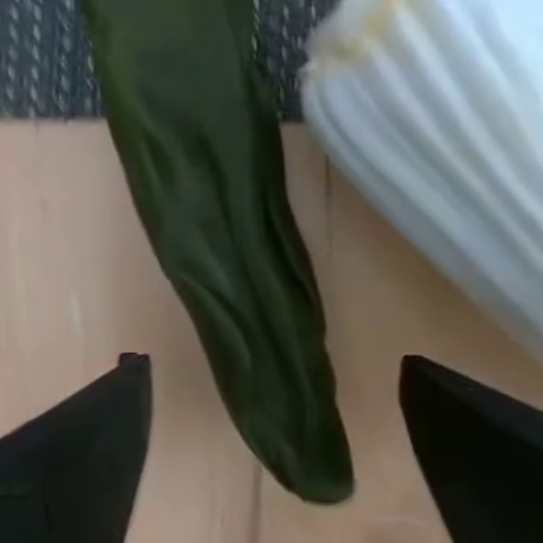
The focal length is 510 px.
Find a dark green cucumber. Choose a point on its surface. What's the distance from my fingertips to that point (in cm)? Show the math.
Where the fingertips would meet: pixel (284, 375), depth ≈ 10.9 cm
Dark green cucumber: pixel (214, 251), depth ≈ 10.8 cm
Forward = object depth - fingertip depth = 10.8 - 10.9 = -0.1 cm
Right of the fingertips ≈ -1.5 cm
Down from the fingertips ≈ -2.6 cm
Total distance = √(forward² + right² + down²) = √((-0.1)² + (-1.5)² + (-2.6)²) = 3.0 cm
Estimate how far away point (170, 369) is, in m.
0.13
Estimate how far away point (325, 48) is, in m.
0.09
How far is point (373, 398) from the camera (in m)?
0.13
